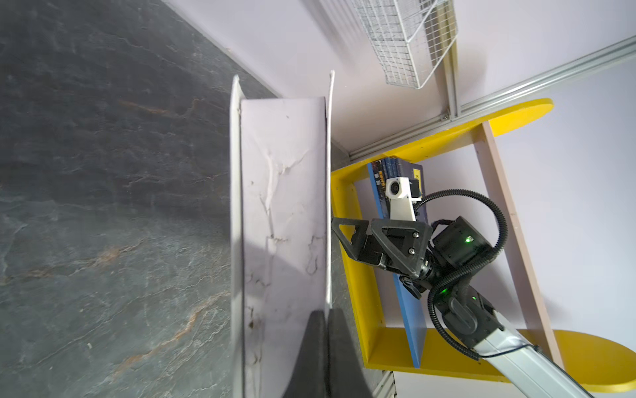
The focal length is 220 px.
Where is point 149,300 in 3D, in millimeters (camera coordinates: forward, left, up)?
(244, 189, -107)

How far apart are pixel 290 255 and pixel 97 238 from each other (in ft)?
0.815

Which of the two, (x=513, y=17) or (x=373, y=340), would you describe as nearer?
(x=513, y=17)

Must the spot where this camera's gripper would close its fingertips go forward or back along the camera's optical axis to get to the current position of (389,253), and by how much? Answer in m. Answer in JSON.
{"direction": "forward", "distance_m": 0.179}

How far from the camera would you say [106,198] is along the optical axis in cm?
23.4

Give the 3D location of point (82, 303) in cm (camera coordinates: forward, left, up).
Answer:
(20.3, 21.8, -9.2)

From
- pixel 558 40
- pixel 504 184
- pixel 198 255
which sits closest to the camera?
pixel 198 255

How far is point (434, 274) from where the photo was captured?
35.3cm

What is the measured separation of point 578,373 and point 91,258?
0.790 metres

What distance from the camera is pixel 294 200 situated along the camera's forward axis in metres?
0.092

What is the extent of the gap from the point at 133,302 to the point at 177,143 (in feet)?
0.625

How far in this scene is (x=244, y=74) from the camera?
473mm

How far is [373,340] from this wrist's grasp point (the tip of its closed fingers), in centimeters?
68.8

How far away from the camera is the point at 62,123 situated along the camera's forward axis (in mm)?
220

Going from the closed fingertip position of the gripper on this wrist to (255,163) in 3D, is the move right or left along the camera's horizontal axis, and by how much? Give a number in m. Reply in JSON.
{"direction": "left", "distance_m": 0.027}

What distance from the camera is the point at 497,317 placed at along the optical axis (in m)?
0.336

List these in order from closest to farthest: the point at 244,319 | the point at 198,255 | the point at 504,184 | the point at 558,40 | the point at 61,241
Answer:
the point at 244,319, the point at 61,241, the point at 198,255, the point at 504,184, the point at 558,40

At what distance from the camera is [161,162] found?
28.9cm

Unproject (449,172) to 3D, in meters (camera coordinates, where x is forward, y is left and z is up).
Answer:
(0.726, -0.413, 0.070)

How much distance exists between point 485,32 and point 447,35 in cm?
9.7

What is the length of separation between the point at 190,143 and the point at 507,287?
0.833 meters

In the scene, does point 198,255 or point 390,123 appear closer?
point 198,255

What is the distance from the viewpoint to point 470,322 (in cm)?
32.0

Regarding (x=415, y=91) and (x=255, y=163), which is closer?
(x=255, y=163)

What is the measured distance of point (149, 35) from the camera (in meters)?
0.317

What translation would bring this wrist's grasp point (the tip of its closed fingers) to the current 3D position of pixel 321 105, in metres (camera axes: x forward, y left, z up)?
(0.001, 0.000, 0.087)

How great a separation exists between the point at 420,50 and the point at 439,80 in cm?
14.1
